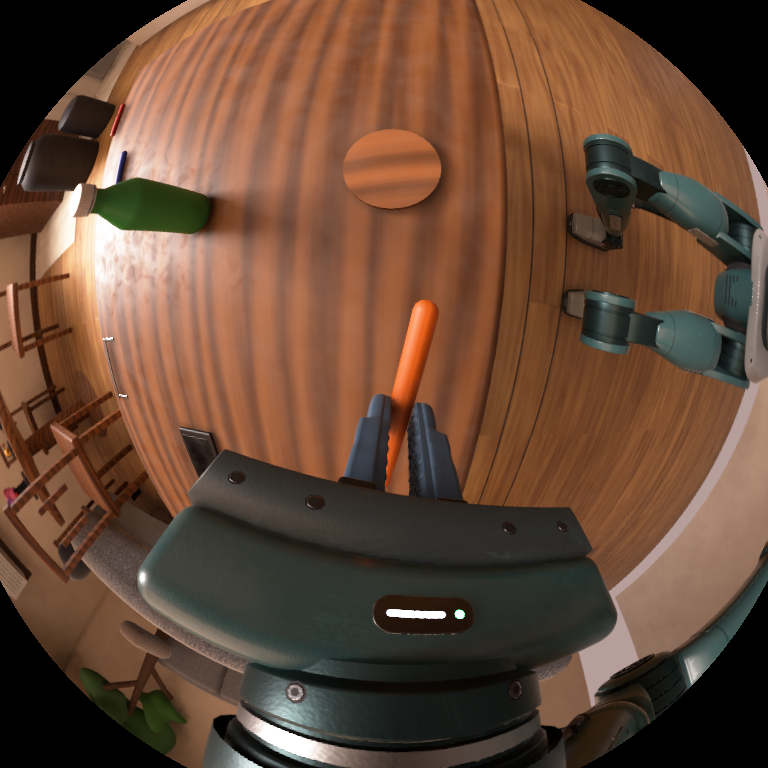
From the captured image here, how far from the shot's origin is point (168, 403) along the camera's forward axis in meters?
0.33

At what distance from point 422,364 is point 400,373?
0.042ft

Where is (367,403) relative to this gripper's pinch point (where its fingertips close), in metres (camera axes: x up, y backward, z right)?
(-0.006, -0.156, -0.029)

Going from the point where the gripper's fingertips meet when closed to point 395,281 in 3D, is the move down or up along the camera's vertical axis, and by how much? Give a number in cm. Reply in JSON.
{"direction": "up", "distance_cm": 12.2}

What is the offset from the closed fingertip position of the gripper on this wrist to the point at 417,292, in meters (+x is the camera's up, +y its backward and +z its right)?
(0.112, -0.104, 0.025)

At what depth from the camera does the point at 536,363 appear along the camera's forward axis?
0.76 m

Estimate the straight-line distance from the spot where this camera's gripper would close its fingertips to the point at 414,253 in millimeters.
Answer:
175

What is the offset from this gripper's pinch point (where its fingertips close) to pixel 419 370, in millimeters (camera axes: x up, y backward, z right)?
(24, 15, 10)

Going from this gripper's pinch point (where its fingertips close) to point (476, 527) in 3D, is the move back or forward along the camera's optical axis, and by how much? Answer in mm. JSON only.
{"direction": "back", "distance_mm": 96}

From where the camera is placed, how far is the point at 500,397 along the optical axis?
811 millimetres

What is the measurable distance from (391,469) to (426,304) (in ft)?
0.34

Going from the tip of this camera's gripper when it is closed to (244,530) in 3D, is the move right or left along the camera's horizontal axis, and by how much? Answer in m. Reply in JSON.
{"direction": "left", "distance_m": 0.038}

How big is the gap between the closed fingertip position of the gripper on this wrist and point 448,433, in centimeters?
18.6

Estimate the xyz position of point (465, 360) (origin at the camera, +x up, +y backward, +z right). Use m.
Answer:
(0.026, -0.280, 0.091)

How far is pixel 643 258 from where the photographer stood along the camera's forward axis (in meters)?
0.55

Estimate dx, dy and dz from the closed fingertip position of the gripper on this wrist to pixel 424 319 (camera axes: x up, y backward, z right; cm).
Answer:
(4.9, 2.6, 1.1)

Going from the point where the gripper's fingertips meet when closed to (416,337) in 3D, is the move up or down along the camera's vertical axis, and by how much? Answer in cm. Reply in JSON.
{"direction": "up", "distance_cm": 4.1}

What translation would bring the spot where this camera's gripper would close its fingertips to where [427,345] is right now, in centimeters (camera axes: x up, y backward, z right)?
(3.7, 2.0, 1.3)

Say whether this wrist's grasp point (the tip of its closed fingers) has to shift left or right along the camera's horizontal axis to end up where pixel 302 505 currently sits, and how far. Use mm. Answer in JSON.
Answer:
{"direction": "left", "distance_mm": 28}
